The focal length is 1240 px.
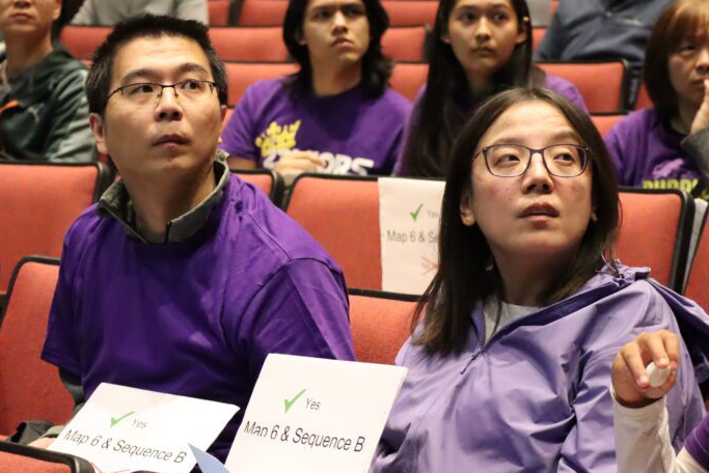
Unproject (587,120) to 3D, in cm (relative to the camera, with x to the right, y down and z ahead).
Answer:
(33, -16, 175)

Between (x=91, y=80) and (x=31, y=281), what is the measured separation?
48 centimetres

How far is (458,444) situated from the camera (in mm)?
1619

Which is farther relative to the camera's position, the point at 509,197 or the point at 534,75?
the point at 534,75

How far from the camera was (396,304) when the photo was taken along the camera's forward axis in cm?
201

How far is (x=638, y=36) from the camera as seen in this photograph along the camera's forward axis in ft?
13.8

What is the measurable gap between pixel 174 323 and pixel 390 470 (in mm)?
416

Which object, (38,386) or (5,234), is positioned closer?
(38,386)

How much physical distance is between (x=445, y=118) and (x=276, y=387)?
1.52 metres

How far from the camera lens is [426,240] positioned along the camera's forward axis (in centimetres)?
235

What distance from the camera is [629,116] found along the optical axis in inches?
116

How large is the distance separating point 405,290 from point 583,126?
0.73m

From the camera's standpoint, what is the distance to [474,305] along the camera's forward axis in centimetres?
177

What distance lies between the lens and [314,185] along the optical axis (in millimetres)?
2732

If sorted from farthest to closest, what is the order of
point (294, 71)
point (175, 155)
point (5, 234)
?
point (294, 71)
point (5, 234)
point (175, 155)

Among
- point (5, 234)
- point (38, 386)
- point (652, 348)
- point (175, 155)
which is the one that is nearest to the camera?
point (652, 348)

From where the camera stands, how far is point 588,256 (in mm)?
1701

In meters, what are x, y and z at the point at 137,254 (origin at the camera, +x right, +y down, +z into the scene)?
(-0.34, 0.03, 1.96)

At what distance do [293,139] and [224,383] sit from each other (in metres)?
1.49

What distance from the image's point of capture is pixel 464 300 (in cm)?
176

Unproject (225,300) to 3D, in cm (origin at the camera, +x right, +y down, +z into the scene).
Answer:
(-19, 10, 185)

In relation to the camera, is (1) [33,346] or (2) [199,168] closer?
(2) [199,168]

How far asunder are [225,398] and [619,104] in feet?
7.10
